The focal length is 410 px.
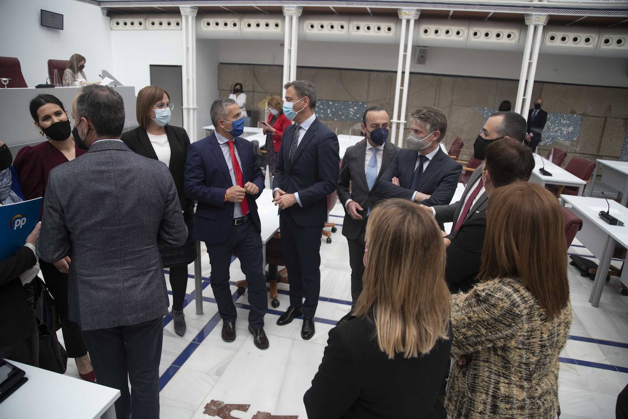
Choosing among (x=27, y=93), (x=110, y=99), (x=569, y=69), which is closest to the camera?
(x=110, y=99)

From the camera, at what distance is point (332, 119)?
37.4ft

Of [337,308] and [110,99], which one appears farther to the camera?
[337,308]

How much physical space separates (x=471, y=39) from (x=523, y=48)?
1093 millimetres

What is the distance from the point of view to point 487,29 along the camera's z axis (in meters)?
8.74

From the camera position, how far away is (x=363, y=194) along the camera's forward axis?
3.15 m

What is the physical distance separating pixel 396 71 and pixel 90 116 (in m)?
9.95

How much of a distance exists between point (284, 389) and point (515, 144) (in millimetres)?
2026

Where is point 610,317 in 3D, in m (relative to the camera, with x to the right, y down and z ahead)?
(2.86, 1.04, 4.00)

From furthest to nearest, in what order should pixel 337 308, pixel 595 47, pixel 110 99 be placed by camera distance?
1. pixel 595 47
2. pixel 337 308
3. pixel 110 99

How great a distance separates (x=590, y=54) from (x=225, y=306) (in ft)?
30.4

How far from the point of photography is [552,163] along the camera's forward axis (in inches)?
308

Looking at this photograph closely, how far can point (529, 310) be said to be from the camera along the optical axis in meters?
1.37

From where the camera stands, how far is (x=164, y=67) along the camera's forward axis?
11.1 meters

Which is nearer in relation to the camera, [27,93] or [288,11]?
[27,93]

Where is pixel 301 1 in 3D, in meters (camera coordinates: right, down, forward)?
(-0.25, -4.31, 8.59)

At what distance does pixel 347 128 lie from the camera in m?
11.3

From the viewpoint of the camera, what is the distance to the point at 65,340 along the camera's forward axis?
2586mm

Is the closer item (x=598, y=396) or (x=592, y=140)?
(x=598, y=396)

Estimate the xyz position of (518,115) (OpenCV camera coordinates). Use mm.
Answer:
(1364, -628, 2773)

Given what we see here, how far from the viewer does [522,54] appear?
33.1 ft

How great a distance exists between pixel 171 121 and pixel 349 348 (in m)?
12.5

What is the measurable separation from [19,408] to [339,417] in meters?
1.11
